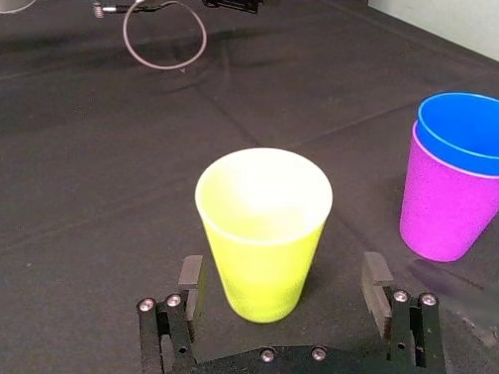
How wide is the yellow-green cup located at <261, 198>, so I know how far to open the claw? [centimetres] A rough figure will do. roughly 6 cm
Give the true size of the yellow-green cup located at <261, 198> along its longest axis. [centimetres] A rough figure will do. roughly 9 cm
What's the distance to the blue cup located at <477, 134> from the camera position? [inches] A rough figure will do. roughly 9 in
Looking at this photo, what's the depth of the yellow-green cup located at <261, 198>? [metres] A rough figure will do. roughly 0.22 m
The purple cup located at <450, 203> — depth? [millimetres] roughly 211 mm
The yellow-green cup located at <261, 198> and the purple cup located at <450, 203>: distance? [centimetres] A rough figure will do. roughly 10 cm
